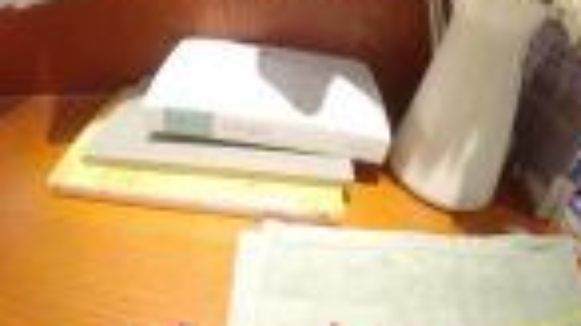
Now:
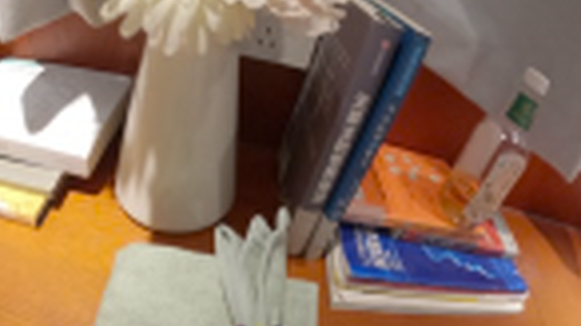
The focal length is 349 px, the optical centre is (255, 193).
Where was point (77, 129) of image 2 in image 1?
[360, 110]
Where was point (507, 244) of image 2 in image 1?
out of view
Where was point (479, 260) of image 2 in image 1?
out of view
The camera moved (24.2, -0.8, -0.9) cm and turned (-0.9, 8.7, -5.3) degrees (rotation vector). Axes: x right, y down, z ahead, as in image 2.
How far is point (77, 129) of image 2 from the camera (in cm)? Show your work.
Match in image 1: (360, 110)
Lens distortion: too large to triangulate
Estimated depth ≈ 32.5 cm
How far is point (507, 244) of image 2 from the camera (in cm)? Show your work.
Match in image 1: out of view, so can't triangulate
Estimated depth ≈ 38.4 cm
